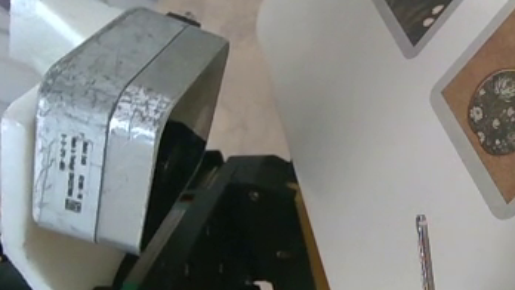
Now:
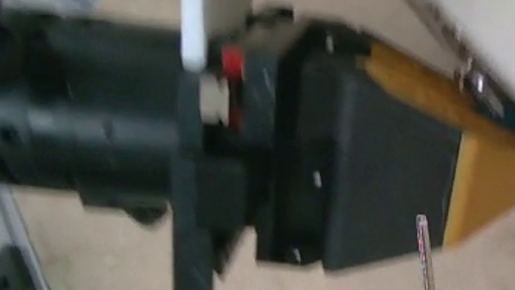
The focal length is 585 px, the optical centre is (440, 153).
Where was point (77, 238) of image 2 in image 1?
out of view
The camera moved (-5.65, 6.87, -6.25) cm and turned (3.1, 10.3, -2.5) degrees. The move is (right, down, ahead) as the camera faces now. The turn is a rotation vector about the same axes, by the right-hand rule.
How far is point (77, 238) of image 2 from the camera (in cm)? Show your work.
Match in image 1: out of view, so can't triangulate
Estimated depth ~ 45.1 cm
